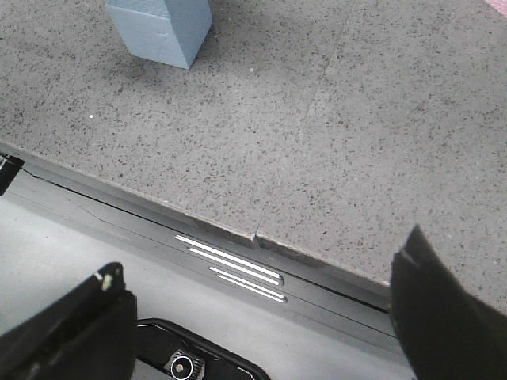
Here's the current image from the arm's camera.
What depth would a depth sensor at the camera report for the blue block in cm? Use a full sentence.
From the look of it, the blue block is 31.7 cm from the camera.
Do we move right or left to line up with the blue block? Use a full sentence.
To reach the blue block, the hand has to go left.
